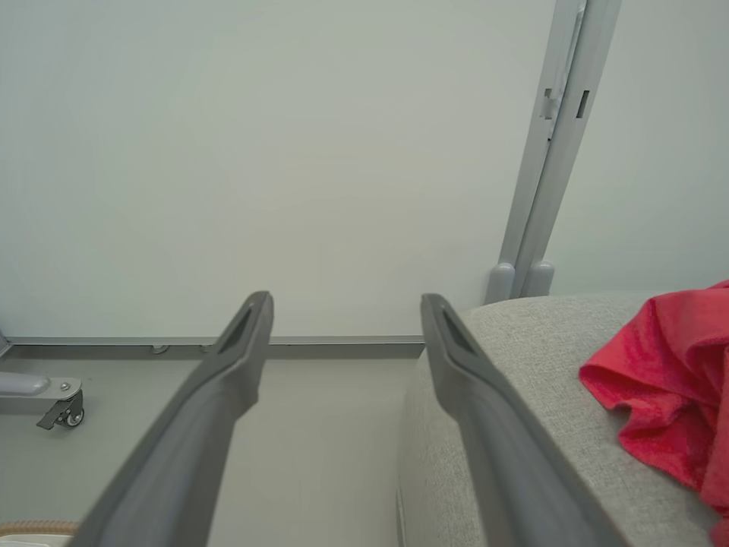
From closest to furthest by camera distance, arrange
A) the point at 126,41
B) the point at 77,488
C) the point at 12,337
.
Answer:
the point at 126,41
the point at 77,488
the point at 12,337

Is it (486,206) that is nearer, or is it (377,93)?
(377,93)

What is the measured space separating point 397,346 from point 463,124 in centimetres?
45.6

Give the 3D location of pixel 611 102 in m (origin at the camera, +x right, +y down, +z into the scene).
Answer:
(0.332, -0.229, 0.516)

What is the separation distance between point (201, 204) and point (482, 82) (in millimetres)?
432

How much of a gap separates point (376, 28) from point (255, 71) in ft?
0.523

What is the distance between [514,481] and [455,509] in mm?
232

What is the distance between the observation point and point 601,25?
1.545 ft

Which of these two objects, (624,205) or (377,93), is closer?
(377,93)

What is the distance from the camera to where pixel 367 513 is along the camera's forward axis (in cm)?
51.3

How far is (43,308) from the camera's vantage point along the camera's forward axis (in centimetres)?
63.3

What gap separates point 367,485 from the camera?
543 millimetres

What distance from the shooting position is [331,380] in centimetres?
71.0

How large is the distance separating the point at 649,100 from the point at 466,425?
0.626 m

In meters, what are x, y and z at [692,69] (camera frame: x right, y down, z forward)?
(0.428, -0.266, 0.496)

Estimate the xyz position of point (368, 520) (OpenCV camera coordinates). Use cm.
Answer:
(0.6, 33.6, 50.5)

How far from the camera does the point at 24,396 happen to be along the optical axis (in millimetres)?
561

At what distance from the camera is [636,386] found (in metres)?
0.240

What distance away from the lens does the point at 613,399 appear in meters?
0.249

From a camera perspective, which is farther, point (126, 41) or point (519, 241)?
point (519, 241)

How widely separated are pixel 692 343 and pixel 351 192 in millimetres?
432

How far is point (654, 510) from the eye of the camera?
0.195 m

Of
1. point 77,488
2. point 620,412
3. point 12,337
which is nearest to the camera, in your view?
point 620,412
